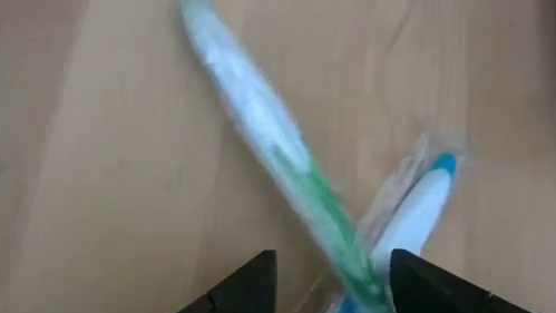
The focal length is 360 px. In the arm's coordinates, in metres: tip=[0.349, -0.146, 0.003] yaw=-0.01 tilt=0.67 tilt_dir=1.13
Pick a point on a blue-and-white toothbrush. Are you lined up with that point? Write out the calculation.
Blue-and-white toothbrush: at (412, 217)
Going straight down, the gripper lands at: (332, 263)
Error right in the image: about 0.029 m
Error up in the image: about 0.016 m
Image right, in the arm's axes = (cos(yaw), sin(yaw)) = (cos(-0.01), sin(-0.01)) = (1.000, -0.010)
Image up, in the arm's axes = (-sin(yaw), cos(yaw)) = (0.010, 1.000)
Move = error right * image right + error up * image up = 0.029 * (1.000, -0.010) + 0.016 * (0.010, 1.000) = (0.029, 0.016) m
Target = tip + move = (0.349, -0.146) + (0.029, 0.016) = (0.378, -0.130) m
Distance to move = sqrt(0.029^2 + 0.016^2) = 0.033 m
Lined up (within 0.02 m)? 0.033 >= 0.02, so no
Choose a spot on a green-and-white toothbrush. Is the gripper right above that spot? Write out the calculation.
Green-and-white toothbrush: at (272, 133)
Going straight down, the gripper lands at: (332, 263)
Error right in the image: about -0.021 m
Error up in the image: about 0.037 m
Image right, in the arm's axes = (cos(yaw), sin(yaw)) = (cos(-0.01), sin(-0.01)) = (1.000, -0.010)
Image up, in the arm's axes = (-sin(yaw), cos(yaw)) = (0.010, 1.000)
Move = error right * image right + error up * image up = -0.021 * (1.000, -0.010) + 0.037 * (0.010, 1.000) = (-0.021, 0.037) m
Target = tip + move = (0.349, -0.146) + (-0.021, 0.037) = (0.328, -0.109) m
Distance to move = sqrt((-0.021)^2 + 0.037^2) = 0.043 m
Lined up (within 0.02 m)? 0.043 >= 0.02, so no
